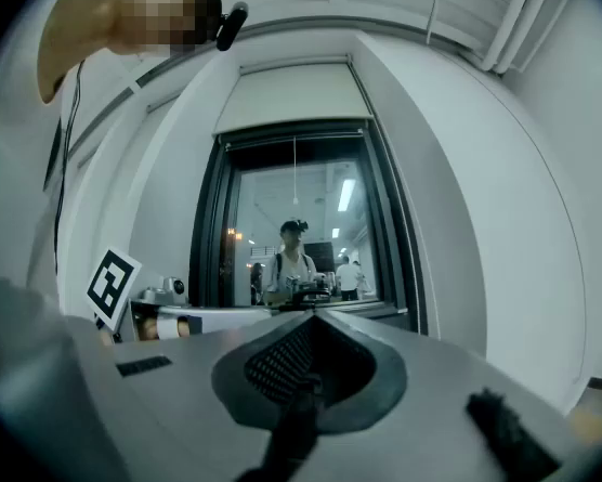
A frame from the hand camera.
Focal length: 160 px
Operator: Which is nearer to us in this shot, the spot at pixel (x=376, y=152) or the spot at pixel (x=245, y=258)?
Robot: spot at pixel (x=376, y=152)
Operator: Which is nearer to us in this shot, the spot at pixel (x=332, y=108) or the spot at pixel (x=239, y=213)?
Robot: spot at pixel (x=332, y=108)
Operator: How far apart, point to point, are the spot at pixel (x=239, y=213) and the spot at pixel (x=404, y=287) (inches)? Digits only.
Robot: 30.7
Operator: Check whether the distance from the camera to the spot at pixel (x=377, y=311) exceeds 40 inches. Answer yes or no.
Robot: No.
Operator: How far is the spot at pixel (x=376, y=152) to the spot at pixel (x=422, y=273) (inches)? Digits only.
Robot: 19.6
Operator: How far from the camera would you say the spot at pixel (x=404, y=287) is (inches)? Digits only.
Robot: 18.1
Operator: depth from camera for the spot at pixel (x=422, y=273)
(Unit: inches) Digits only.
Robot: 16.4
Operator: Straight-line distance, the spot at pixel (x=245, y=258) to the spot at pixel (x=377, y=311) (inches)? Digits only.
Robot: 23.4
